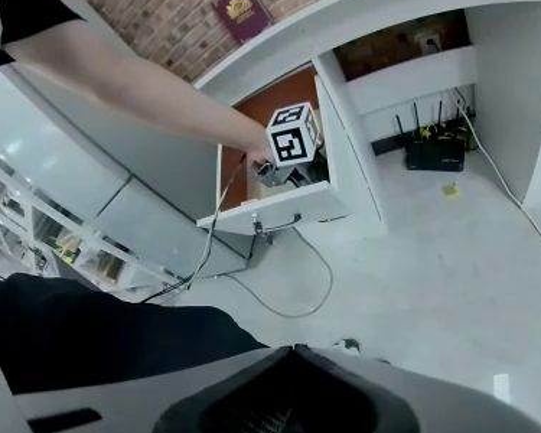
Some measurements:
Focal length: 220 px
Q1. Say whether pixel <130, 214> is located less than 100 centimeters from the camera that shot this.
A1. Yes

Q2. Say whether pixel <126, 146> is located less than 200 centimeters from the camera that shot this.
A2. Yes

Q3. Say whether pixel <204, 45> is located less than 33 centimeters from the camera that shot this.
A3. No

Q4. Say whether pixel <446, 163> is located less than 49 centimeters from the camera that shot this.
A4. No

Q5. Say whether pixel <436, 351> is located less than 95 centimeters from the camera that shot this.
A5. Yes

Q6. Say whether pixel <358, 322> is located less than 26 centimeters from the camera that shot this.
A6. No

